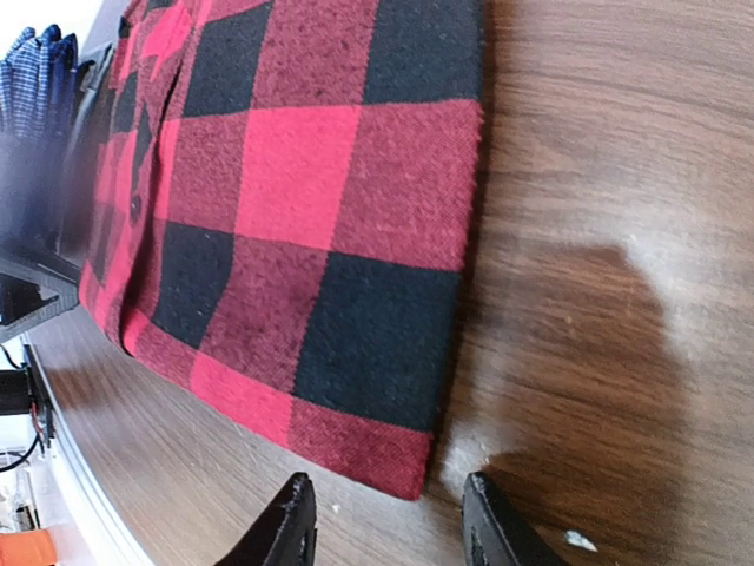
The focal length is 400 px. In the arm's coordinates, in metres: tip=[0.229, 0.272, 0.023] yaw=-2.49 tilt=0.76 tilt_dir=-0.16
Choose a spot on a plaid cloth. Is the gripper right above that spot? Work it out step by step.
Plaid cloth: at (289, 147)
Spot straight below the gripper: (393, 492)
Error right in the image ≈ -0.027 m
Error up in the image ≈ 0.095 m
Image right, in the arm's axes = (cos(yaw), sin(yaw)) = (cos(-2.49), sin(-2.49)) = (-0.795, -0.606)
Image up, in the arm's axes = (-sin(yaw), cos(yaw)) = (0.606, -0.795)
Move = error right · image right + error up · image up = -0.027 · (-0.795, -0.606) + 0.095 · (0.606, -0.795) = (0.079, -0.059) m
New position = tip + move = (0.229, 0.272) + (0.079, -0.059) = (0.308, 0.213) m
Distance to move = √(0.079² + (-0.059)²) = 0.099 m
Lined up (within 0.02 m)? 0.099 ≥ 0.02, so no
